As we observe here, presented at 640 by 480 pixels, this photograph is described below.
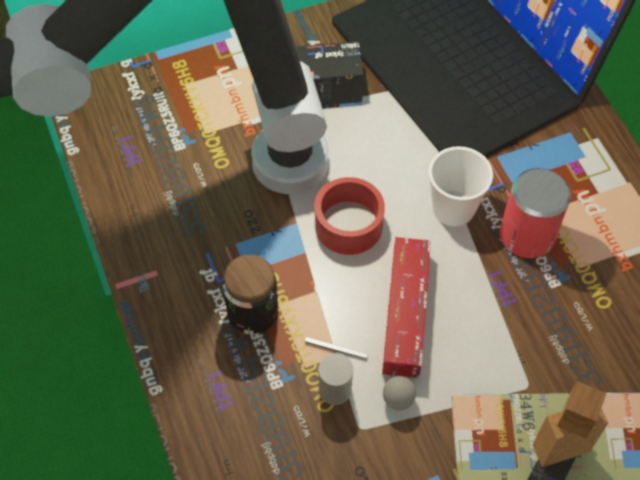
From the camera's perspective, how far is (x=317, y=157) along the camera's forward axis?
147.6 centimetres

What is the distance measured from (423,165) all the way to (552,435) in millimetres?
467

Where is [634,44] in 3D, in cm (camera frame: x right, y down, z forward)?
(79.1, -49.2, 273.2)

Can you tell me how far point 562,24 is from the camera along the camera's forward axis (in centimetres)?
152.8

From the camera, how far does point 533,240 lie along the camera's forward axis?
1394 millimetres

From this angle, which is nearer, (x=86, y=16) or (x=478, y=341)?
(x=86, y=16)

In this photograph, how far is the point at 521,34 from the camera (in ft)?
5.28

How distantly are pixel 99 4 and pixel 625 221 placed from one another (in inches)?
30.13

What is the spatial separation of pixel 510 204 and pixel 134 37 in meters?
0.70

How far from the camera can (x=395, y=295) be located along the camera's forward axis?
1364mm

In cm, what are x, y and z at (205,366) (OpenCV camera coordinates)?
(-14.3, 15.8, 135.5)

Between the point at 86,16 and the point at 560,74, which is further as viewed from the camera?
the point at 560,74

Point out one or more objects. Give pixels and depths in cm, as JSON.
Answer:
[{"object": "ball", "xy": [399, 393], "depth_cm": 129.5}, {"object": "block", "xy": [581, 409], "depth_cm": 114.2}]

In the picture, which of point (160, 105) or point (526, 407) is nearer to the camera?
point (526, 407)

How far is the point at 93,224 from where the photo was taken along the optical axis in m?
1.46

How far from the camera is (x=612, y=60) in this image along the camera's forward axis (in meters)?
2.70

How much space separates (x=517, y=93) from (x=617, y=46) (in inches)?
50.49

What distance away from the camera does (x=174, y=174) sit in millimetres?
1503
